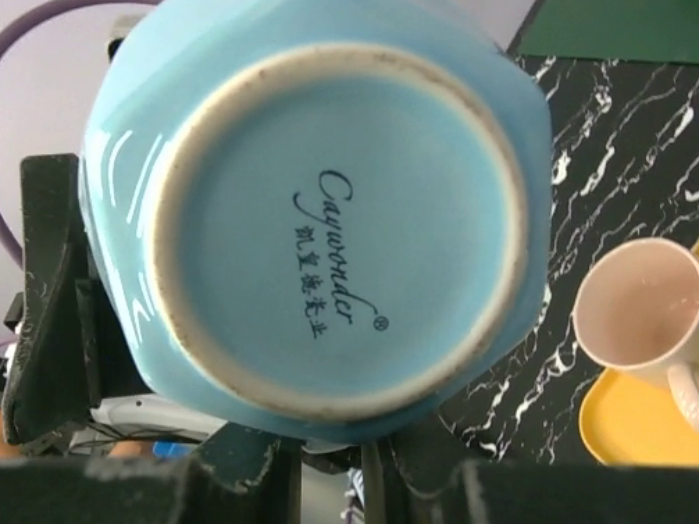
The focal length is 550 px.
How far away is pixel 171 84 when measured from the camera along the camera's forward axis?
0.251ft

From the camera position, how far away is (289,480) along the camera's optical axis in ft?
0.251

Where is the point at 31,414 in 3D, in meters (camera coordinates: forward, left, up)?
(0.148, 0.090, -0.043)

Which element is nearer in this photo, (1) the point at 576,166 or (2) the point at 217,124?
(2) the point at 217,124

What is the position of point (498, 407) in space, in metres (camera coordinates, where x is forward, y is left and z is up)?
(0.524, -0.145, -0.142)

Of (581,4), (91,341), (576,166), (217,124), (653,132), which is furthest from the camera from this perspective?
(581,4)

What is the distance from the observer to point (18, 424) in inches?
5.59

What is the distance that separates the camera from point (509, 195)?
0.270ft

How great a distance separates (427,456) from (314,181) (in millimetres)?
43

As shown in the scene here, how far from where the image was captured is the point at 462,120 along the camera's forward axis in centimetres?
7.7

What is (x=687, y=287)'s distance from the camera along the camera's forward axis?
379 millimetres

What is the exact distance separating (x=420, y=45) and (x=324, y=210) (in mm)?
26

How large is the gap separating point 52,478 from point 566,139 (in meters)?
0.632

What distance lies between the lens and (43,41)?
65.4 cm

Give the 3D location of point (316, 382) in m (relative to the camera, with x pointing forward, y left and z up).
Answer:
(0.084, 0.005, -0.019)

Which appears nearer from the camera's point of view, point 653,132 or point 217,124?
point 217,124

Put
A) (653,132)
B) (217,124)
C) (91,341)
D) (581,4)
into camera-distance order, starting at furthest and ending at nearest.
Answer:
(581,4)
(653,132)
(91,341)
(217,124)

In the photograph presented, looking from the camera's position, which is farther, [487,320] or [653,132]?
[653,132]

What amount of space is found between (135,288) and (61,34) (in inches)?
28.02

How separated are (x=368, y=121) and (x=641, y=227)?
463 mm

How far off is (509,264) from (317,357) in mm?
33

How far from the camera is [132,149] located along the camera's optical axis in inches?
3.02

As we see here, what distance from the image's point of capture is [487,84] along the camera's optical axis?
8.1cm
